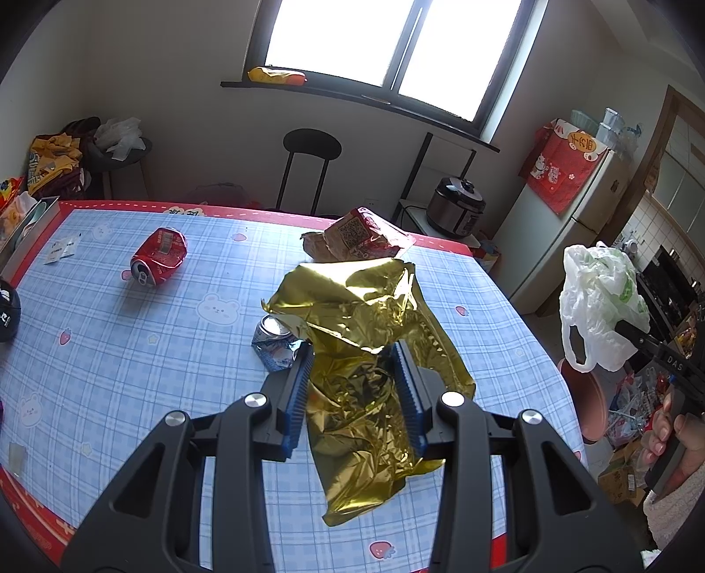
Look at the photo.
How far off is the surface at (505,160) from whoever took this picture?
144.1 cm, roughly.
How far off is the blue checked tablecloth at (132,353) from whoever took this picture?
26.1 cm, roughly.
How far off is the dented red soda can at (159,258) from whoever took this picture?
34.2 cm, roughly.
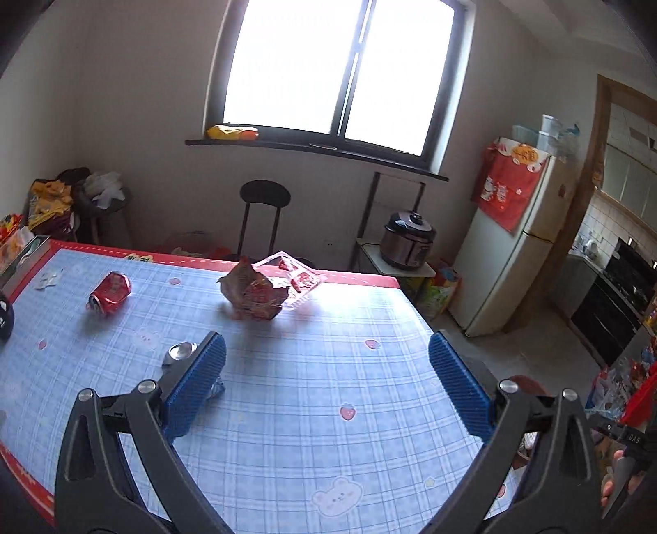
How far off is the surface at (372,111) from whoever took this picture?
129.8 cm, roughly.
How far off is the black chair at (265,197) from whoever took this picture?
110.7 cm, roughly.
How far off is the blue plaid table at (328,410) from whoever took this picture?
33.6 cm, roughly.
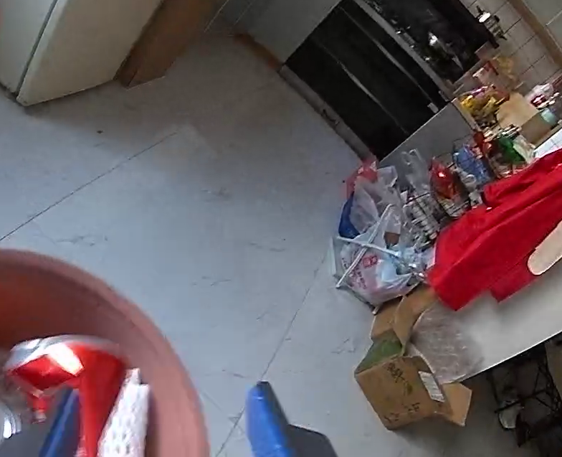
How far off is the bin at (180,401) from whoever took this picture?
28.3 cm, roughly.
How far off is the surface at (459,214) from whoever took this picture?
222.5 cm, roughly.
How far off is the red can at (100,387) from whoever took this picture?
26.7 cm, roughly.
